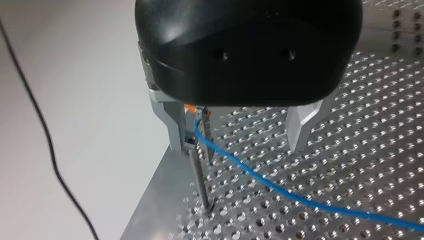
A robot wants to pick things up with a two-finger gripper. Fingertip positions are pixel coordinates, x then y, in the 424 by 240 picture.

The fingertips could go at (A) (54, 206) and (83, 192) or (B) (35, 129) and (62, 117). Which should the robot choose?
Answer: B

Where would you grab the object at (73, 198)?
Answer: [[44, 141], [64, 130]]

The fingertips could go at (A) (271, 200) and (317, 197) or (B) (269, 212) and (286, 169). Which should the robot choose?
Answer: B

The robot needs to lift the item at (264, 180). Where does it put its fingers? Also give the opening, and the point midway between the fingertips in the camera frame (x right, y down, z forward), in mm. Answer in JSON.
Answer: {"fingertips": [[285, 209], [295, 186]], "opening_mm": 28, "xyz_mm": [79, 73, 323]}

